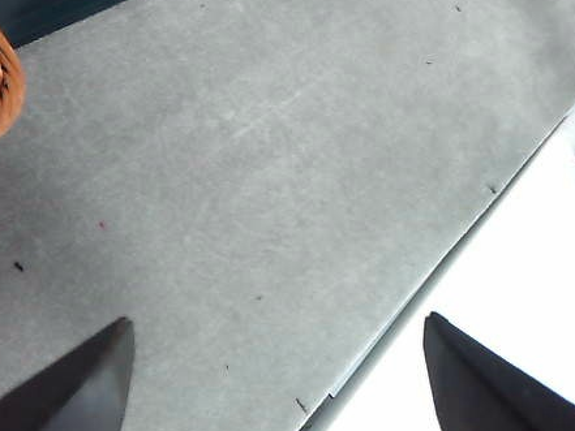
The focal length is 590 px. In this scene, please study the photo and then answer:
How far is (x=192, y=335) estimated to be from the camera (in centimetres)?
30.6

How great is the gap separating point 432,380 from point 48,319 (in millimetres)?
215

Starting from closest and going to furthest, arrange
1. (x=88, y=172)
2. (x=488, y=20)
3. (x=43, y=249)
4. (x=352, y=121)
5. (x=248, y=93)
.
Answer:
1. (x=43, y=249)
2. (x=88, y=172)
3. (x=248, y=93)
4. (x=352, y=121)
5. (x=488, y=20)

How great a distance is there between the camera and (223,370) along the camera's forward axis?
1.010 feet

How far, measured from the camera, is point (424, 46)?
0.454 metres

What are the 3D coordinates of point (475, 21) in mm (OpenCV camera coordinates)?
(157, -162, 491)

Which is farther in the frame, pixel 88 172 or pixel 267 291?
pixel 267 291

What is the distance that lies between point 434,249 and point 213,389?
6.92 inches

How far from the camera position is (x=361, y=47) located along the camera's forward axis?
42.4 cm

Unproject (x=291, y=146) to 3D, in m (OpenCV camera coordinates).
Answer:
(0.002, -0.043, 0.369)

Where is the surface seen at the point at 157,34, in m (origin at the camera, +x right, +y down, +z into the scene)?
(-0.079, -0.109, 0.352)

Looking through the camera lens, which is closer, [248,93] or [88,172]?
[88,172]

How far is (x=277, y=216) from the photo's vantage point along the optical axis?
1.147 feet

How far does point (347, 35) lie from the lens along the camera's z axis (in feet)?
1.383

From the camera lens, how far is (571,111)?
0.509 meters

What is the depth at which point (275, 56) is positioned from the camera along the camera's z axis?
0.387 m

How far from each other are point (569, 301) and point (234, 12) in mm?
309

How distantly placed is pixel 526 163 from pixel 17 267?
1.223 ft

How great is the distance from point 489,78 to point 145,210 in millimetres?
306

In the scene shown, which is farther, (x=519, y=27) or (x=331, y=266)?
(x=519, y=27)

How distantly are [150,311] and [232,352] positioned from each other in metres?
0.048

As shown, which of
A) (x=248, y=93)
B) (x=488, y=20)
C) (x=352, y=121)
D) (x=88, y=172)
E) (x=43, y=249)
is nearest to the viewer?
(x=43, y=249)

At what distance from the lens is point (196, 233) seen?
0.324 metres
